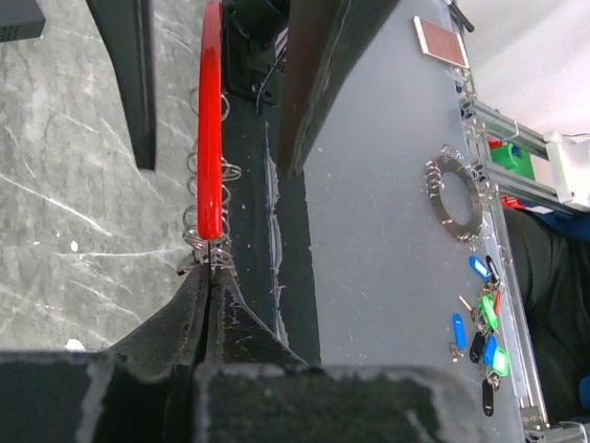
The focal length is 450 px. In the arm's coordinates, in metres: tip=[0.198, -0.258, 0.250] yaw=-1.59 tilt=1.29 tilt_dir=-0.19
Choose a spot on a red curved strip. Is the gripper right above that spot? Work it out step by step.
Red curved strip: pixel (207, 179)
Spot straight below the gripper: (62, 337)
Offset right in the picture ≈ -0.021 m, after correcting for the viewing angle (in raw pixels, the point is right of the landing spot)
Offset up in the picture ≈ 0.016 m
Picture right, in the arm's axes = (cos(yaw), sin(yaw)) = (cos(-1.59), sin(-1.59)) = (-0.019, -1.000)
Picture up, in the arm's axes = (-sin(yaw), cos(yaw)) = (1.000, -0.019)
Move = offset right * picture right + offset up * picture up = -0.021 * (-0.019, -1.000) + 0.016 * (1.000, -0.019) = (0.016, 0.021) m
Goal = tip + move = (0.198, -0.258) + (0.016, 0.021) = (0.214, -0.237) m
Distance to move = sqrt(0.016^2 + 0.021^2) = 0.026 m
Lined up (within 0.02 m)? 0.026 >= 0.02, so no
